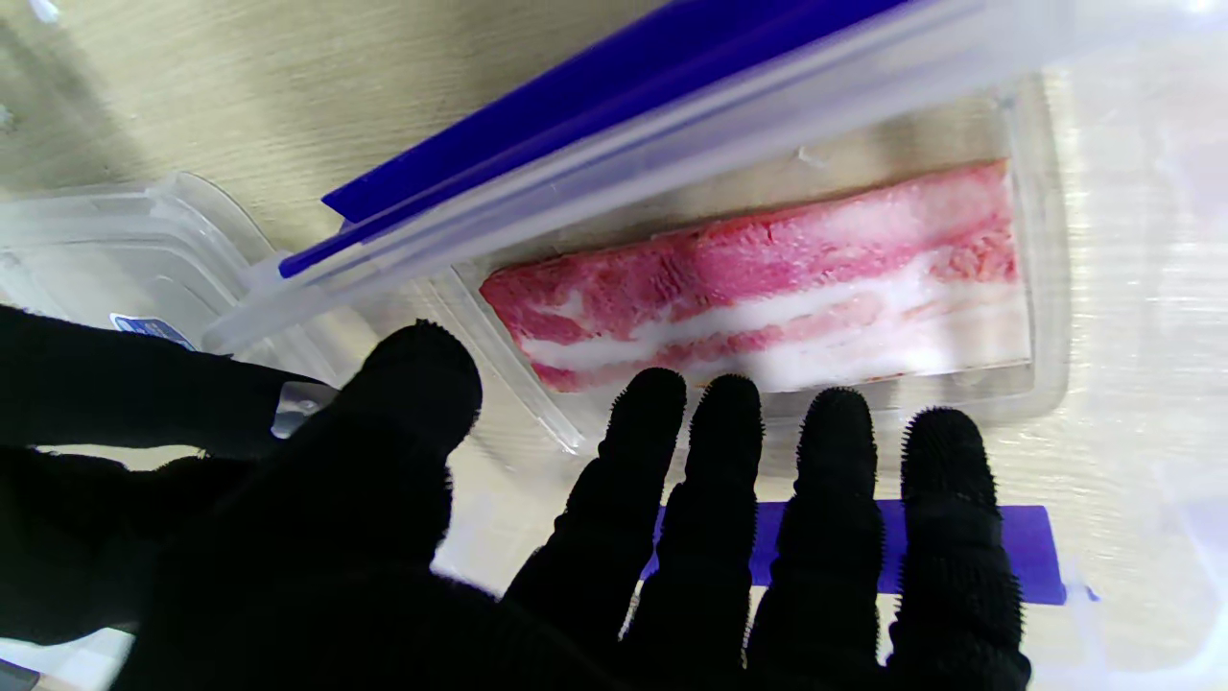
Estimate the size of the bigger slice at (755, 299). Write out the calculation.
True span ≈ 13.9 cm
Endpoints: (512, 336), (1017, 260)
Span in pixels = sqrt((1017 - 512)^2 + (336 - 260)^2) = 511 px
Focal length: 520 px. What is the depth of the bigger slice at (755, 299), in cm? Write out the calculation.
Distance = focal length * true span / span in pixels = 520 * 13.9 / 511 = 14.1 cm
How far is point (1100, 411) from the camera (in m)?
0.140
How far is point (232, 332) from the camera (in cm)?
23.2
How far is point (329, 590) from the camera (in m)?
0.052
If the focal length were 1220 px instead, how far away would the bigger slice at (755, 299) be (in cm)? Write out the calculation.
Distance = focal length * true span / span in pixels = 1220 * 13.9 / 511 = 33.2 cm
